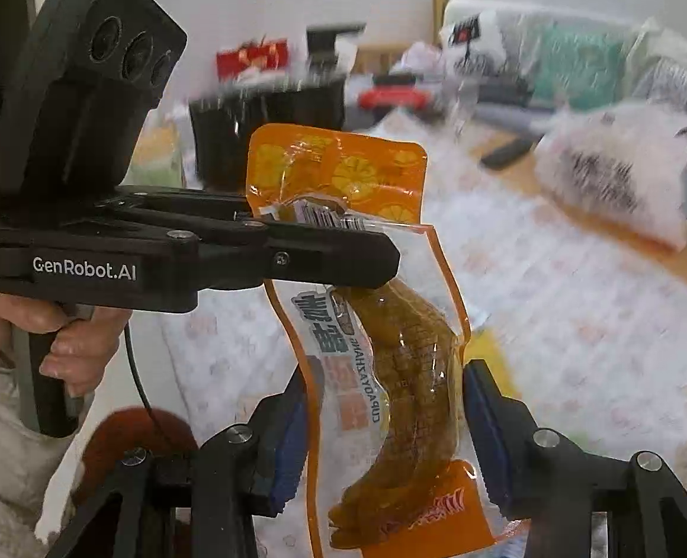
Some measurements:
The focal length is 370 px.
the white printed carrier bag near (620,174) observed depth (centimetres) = 31.6
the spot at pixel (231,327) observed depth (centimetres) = 32.1
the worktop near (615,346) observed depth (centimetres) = 25.2
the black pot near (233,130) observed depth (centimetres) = 48.3
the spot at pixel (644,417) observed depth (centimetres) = 19.6
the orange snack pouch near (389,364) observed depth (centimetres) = 11.7
